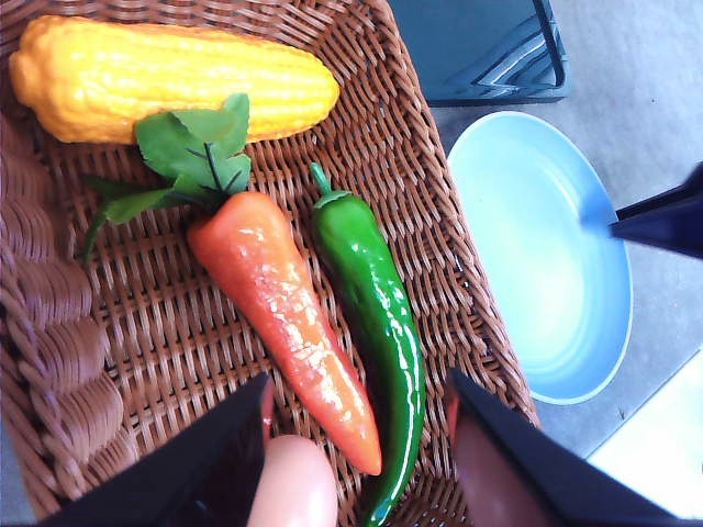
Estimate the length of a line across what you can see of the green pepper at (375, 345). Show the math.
Actual size ~ 14.6 cm
Edges: (351, 193), (400, 497)
Size in the image = sqrt((400 - 351)**2 + (497 - 193)**2) = 308 px
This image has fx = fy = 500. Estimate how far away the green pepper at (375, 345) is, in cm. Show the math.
Depth = focal length * actual size / size in the image = 500 * 14.6 / 308 = 23.7 cm
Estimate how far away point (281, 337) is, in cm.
20.7
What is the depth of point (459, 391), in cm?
11.2
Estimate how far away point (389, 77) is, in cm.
25.0
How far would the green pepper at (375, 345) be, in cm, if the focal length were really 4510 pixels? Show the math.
Depth = focal length * actual size / size in the image = 4510 * 14.6 / 308 = 213.8 cm
